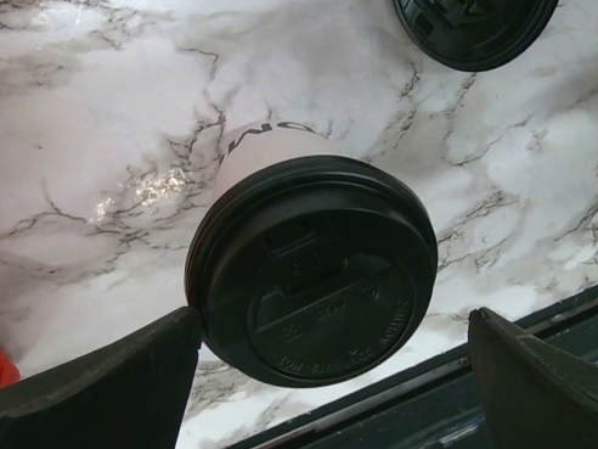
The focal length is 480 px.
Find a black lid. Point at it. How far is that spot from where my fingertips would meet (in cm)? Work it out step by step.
Where the fingertips would meet: pixel (332, 313), depth ≈ 14.9 cm
Black lid: pixel (310, 270), depth ≈ 15.0 cm
Ahead = object depth − fingertip depth = 15.0 − 14.9 = 0.1 cm
Right of the fingertips ≈ -0.7 cm
Down from the fingertips ≈ -1.3 cm
Total distance = √(ahead² + right² + down²) = √(0.1² + (-0.7)² + (-1.3)²) = 1.5 cm
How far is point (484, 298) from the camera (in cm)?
35.1
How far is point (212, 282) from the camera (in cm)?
14.3
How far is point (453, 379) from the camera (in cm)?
39.2
